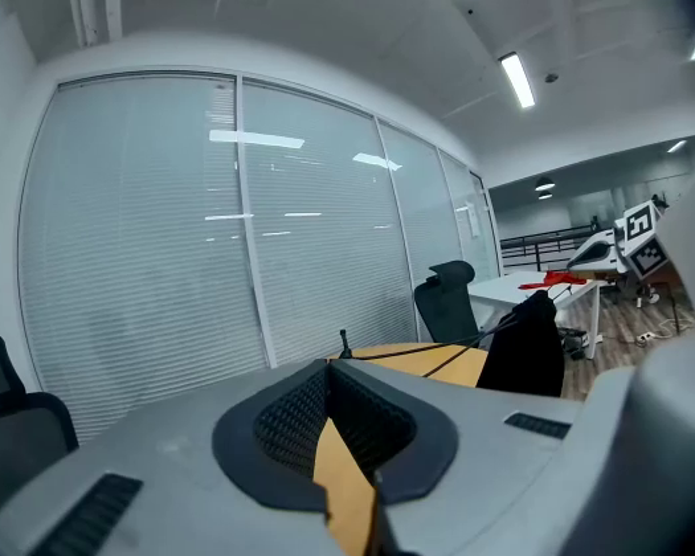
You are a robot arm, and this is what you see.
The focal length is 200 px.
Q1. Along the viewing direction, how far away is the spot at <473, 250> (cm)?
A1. 243.8 cm

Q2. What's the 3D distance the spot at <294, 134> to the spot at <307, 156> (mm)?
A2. 157 mm

